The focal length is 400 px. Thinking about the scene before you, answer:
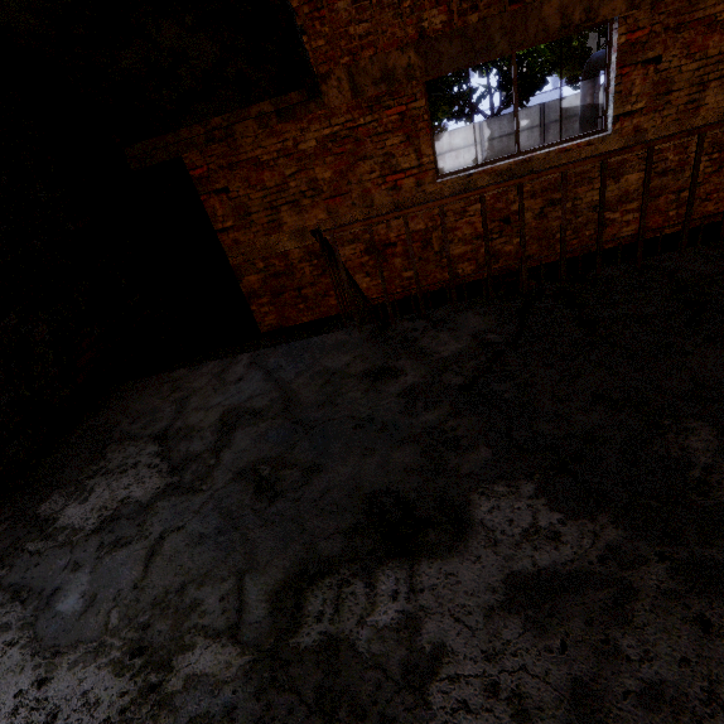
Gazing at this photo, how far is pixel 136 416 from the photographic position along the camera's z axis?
2958mm

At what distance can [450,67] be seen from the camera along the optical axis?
4.27 m

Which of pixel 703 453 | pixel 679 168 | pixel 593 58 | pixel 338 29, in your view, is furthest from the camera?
pixel 593 58

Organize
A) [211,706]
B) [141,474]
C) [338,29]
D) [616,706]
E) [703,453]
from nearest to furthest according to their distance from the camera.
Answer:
[616,706]
[211,706]
[703,453]
[141,474]
[338,29]

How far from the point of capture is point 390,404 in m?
2.34

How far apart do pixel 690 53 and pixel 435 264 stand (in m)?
4.32

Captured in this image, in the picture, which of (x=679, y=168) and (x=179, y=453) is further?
(x=679, y=168)

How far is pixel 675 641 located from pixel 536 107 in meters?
23.9

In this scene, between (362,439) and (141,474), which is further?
(141,474)

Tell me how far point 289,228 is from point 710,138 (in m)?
6.55

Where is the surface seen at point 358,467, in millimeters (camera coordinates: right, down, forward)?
(-17, 520, 1998)

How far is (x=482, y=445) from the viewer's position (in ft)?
6.27

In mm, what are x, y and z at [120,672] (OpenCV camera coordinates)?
(-885, 1137, 1469)

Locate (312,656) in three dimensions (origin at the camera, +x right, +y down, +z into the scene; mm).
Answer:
(-168, 988, 1356)

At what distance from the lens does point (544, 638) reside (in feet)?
4.06

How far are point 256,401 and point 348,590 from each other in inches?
58.9

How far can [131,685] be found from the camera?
56.0 inches

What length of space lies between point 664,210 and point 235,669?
8.30m

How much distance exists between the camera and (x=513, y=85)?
19.0 ft

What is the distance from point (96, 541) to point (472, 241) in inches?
257

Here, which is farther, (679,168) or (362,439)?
(679,168)

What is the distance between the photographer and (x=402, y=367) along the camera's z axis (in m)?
2.60

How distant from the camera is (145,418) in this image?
291 cm
